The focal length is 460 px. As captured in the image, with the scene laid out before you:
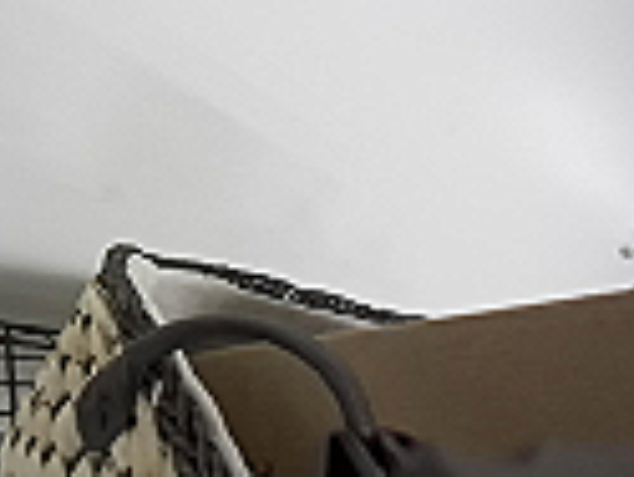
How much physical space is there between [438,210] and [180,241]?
358mm

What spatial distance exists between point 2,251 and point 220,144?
218mm

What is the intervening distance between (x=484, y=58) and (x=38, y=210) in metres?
0.507

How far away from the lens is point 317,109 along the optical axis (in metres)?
0.472

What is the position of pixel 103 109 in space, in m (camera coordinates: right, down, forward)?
(-0.178, -0.109, 0.367)

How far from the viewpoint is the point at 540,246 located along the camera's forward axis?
810mm

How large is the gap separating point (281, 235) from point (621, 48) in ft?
1.854

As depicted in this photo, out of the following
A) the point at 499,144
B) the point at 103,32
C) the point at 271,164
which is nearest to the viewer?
the point at 103,32

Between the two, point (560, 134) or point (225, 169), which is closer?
point (225, 169)

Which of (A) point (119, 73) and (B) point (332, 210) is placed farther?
(B) point (332, 210)

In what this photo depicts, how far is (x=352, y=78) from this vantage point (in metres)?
0.477

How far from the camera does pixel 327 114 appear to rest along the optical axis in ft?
1.578

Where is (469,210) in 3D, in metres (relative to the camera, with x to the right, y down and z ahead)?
(0.215, -0.039, 0.672)

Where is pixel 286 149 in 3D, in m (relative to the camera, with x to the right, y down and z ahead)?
(-0.032, -0.092, 0.474)

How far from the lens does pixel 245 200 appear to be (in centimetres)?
47.7

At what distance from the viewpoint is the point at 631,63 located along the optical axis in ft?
2.384

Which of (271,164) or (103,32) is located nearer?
(103,32)

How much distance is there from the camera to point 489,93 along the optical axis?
0.584 metres

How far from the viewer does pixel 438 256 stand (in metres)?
0.681

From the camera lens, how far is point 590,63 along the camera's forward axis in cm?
66.3

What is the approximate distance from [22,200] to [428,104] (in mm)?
435

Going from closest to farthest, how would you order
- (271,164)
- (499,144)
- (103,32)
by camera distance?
(103,32)
(271,164)
(499,144)

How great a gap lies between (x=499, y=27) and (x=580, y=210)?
418mm
